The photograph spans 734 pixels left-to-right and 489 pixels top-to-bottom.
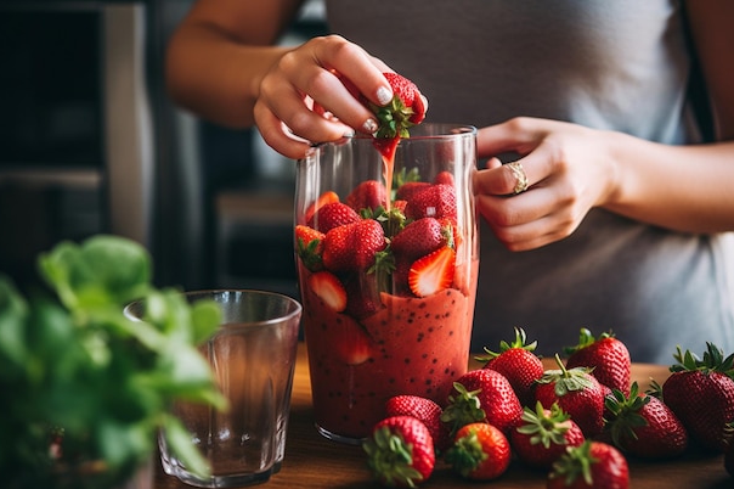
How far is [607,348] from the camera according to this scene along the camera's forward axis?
30.5 inches

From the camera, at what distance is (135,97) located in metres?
2.01

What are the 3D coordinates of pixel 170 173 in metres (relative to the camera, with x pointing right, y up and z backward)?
(-0.46, 0.17, -2.10)

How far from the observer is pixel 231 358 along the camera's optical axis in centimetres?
65

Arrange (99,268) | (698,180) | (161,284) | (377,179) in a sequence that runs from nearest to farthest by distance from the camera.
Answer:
(99,268) < (377,179) < (698,180) < (161,284)

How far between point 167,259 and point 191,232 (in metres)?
0.09

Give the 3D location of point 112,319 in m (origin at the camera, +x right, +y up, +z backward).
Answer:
(-0.11, -0.03, -0.40)

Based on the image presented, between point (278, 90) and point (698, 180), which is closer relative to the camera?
point (278, 90)

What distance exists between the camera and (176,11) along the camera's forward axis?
6.93ft

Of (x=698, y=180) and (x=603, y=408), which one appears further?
(x=698, y=180)

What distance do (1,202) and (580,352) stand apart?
5.58 feet

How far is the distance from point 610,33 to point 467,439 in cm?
71

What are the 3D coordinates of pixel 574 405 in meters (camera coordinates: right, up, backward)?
(0.16, -0.13, -0.70)

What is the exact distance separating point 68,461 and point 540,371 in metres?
0.43

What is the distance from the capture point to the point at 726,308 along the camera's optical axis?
1262 mm

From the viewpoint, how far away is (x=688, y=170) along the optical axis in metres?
1.09

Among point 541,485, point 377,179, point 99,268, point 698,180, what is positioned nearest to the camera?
point 99,268

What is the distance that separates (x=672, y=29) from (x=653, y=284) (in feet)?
1.13

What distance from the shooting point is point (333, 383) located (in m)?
0.76

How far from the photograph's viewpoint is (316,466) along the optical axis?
0.70 meters

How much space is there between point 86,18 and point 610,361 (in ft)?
5.32

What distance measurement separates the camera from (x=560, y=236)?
0.98 meters

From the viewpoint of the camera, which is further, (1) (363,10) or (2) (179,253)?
(2) (179,253)
